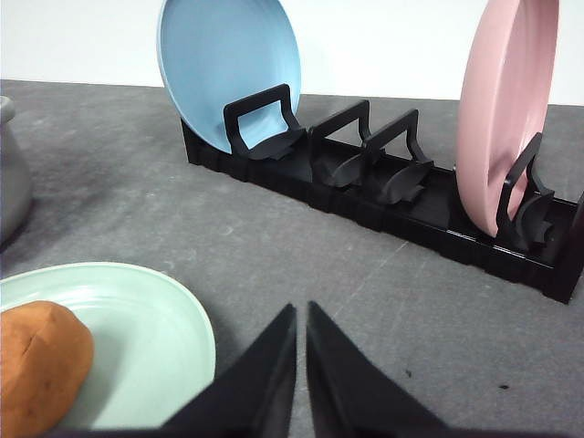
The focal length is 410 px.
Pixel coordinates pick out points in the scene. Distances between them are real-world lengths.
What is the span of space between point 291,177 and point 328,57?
0.35m

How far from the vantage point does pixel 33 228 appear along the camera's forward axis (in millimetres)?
379

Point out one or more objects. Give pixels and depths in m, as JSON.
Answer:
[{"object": "blue plate", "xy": [229, 68], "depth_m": 0.475}, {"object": "black dish rack", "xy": [383, 195], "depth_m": 0.367}, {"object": "green plate", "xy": [156, 329], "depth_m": 0.267}, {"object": "pink plate", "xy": [506, 109], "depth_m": 0.353}, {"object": "potato", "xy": [36, 366], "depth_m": 0.194}]

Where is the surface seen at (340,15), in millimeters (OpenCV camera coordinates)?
(63, -311, 637)

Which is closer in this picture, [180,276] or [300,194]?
[180,276]

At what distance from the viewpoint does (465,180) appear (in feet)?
0.87

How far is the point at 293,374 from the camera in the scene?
0.10 metres

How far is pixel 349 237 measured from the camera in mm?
362

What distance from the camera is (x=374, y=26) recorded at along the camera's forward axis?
2.085 feet

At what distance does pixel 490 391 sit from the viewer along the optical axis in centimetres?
23.4

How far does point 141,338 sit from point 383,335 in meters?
0.15

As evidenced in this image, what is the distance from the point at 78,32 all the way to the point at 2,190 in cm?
55.3

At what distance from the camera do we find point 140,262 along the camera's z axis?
337 millimetres

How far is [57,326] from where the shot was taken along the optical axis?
0.21m

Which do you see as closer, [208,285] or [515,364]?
[515,364]

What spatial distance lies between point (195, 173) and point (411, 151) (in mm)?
239

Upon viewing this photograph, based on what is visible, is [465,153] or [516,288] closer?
[465,153]

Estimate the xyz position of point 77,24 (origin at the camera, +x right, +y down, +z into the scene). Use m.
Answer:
(-0.398, -0.346, 0.739)
